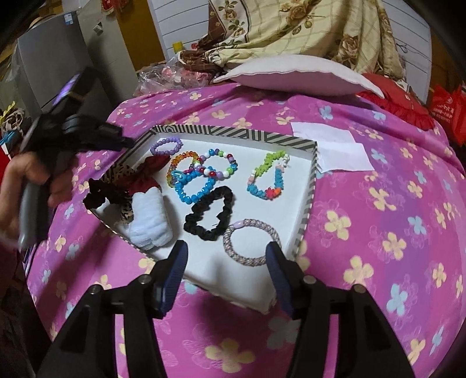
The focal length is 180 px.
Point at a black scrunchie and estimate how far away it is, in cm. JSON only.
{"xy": [198, 209], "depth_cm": 21.6}
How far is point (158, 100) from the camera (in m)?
0.62
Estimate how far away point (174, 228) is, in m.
0.22
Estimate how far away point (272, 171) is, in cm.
24.7
